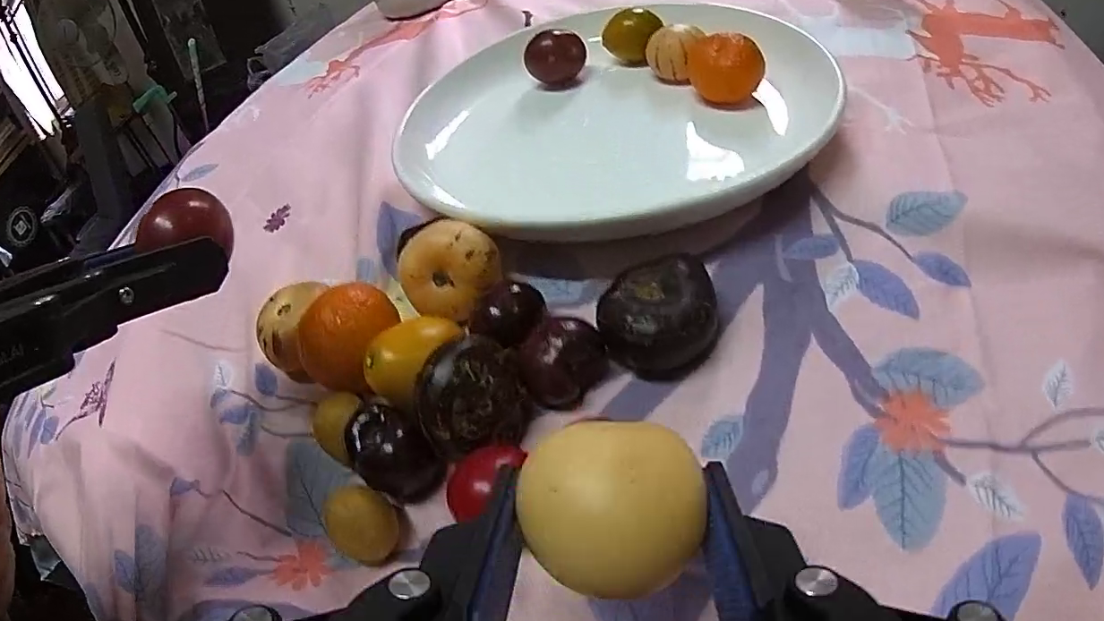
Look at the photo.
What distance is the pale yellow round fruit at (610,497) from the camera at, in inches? Measured from the camera, the pale yellow round fruit at (610,497) is 3.8 inches away.
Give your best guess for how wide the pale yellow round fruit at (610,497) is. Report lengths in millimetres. To grasp the pale yellow round fruit at (610,497), the gripper must open about 37 millimetres.
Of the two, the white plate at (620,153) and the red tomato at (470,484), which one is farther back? In this photo, of the white plate at (620,153) and the red tomato at (470,484), the more distant one is the white plate.
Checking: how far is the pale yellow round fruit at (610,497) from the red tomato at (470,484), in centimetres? From the pale yellow round fruit at (610,497) to the red tomato at (470,484) it is 7.8 centimetres.
